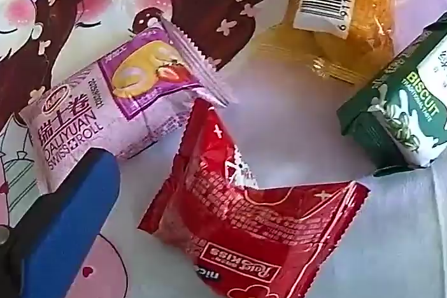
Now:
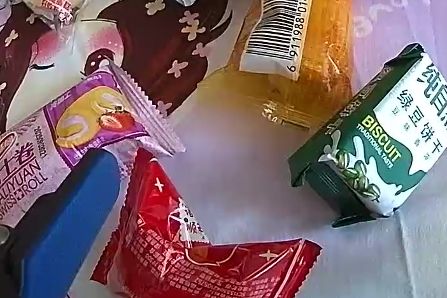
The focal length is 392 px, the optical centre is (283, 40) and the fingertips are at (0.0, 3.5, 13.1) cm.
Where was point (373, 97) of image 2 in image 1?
[416, 56]
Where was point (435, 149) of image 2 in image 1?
out of view
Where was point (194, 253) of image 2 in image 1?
[251, 194]
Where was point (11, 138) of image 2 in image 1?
[64, 90]
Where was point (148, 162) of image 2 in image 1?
[206, 110]
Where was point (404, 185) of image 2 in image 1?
[440, 139]
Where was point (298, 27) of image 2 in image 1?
out of view
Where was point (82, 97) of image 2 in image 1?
[139, 50]
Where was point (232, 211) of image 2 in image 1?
[283, 158]
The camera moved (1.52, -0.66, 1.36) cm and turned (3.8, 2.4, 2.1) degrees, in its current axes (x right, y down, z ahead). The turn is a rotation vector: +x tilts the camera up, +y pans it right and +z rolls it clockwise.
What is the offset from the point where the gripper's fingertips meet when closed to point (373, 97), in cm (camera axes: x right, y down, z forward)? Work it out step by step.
Same point in image 1: (416, 56)
Lens distortion: too large to triangulate
Depth by eye ≈ 14.5 cm
Right of the camera = (x - centre x) · depth / focal length = (373 - 283) · 14.5 / 392 = 3.3 cm
Down from the camera = (y - centre y) · depth / focal length = (97 - 40) · 14.5 / 392 = 2.1 cm
Offset = (right, down, depth) - fingertips = (3.3, 2.1, 14.5) - (0.0, 3.5, 13.1) = (3.3, -1.4, 1.4) cm
Between the fingers? no
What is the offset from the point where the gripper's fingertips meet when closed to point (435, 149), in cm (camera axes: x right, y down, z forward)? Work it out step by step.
Same point in image 1: out of view, so can't triangulate
Depth by eye ≈ 14.9 cm
Right of the camera ≈ 6.3 cm
Down from the camera ≈ 4.5 cm
Offset = (right, down, depth) - fingertips = (6.3, 4.5, 14.9) - (0.0, 3.5, 13.1) = (6.3, 1.0, 1.8) cm
Between the fingers? no
